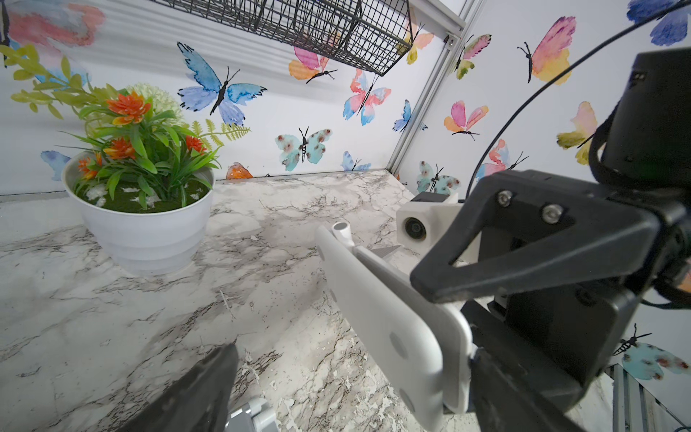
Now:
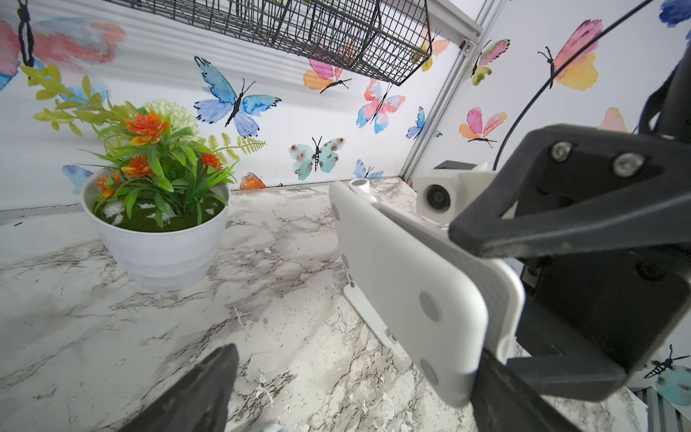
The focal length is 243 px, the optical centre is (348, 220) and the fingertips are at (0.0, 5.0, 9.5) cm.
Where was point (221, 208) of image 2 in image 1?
[206, 193]
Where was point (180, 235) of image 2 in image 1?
[165, 217]
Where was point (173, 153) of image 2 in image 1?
[156, 134]
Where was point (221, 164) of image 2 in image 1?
[205, 149]
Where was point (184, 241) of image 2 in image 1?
[168, 224]
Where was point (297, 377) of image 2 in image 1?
[283, 356]
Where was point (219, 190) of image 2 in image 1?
[204, 176]
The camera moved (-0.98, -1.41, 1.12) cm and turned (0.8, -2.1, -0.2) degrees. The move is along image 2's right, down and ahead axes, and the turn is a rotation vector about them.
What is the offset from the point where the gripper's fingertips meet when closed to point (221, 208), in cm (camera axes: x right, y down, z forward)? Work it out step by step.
Same point in image 1: (206, 193)
Lens distortion: small, but non-square pixels can throw off triangulation
Depth ≈ 28.6 cm
Right of the camera ≈ -15.0 cm
Down from the camera ≈ -1.2 cm
Offset = (right, down, depth) - fingertips = (-15.0, -1.2, 28.6) - (0.0, 5.0, 9.5) = (-15.0, -6.2, 19.1) cm
Between the fingers? no
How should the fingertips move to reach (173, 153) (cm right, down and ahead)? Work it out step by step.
Same point in image 1: (156, 134)
Lens distortion: small, but non-square pixels can throw off triangulation
Depth ≈ 21.1 cm
Right of the camera ≈ -15.3 cm
Down from the camera ≈ -5.4 cm
Offset = (right, down, depth) - fingertips = (-15.3, -5.4, 21.1) - (0.0, 5.0, 9.5) = (-15.3, -10.4, 11.6) cm
Between the fingers? no
